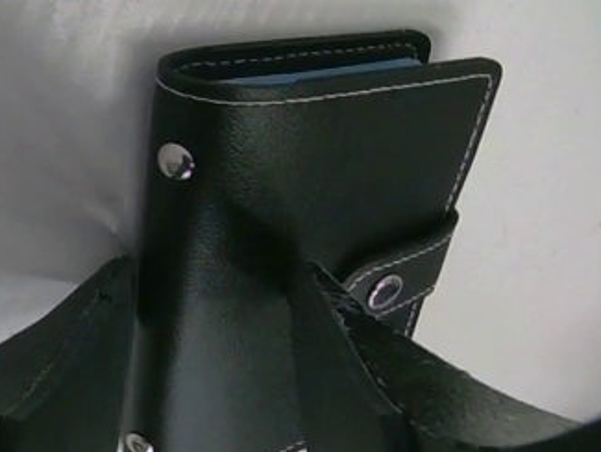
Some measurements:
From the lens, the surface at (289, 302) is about 16 cm away.
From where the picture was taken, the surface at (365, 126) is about 14 cm away.
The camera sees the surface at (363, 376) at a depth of 9 cm.
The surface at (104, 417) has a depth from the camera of 11 cm.
